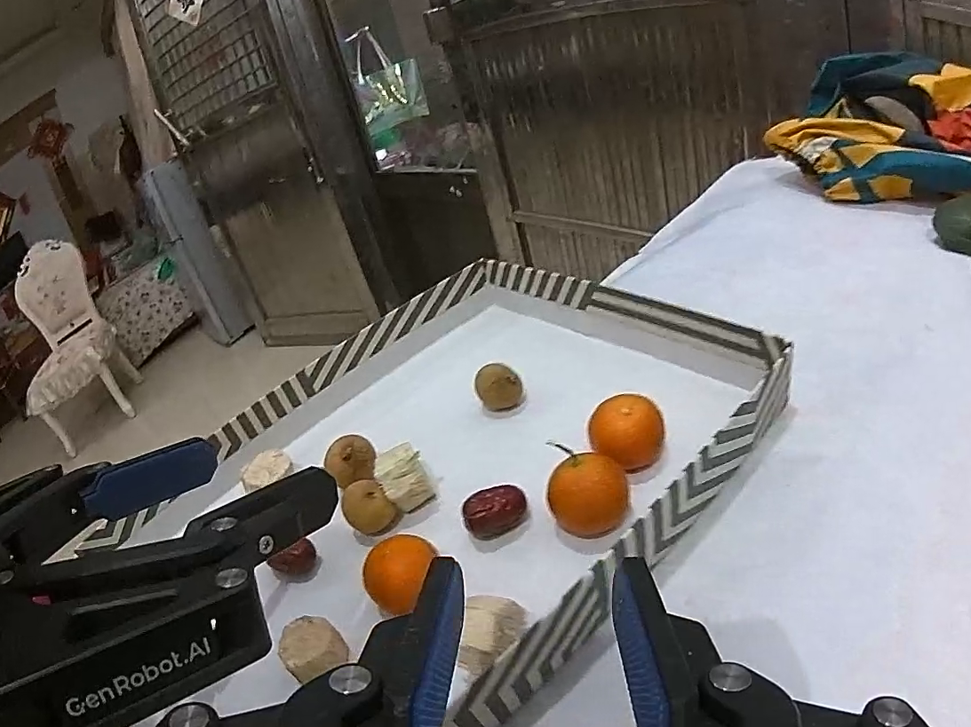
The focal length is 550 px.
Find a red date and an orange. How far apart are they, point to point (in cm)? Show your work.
Red date: pixel (497, 509), depth ≈ 21.8 cm
Orange: pixel (624, 425), depth ≈ 22.5 cm
Difference in the image plane ≈ 6.2 cm
Depth difference = 22.5 - 21.8 = 0.7 cm
Distance = √(difference in the image plane² + depth difference²) = √(6.2² + 0.7²) = 6.2 cm
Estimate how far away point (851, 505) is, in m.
0.20
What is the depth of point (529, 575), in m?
0.21
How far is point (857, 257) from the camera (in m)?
0.34
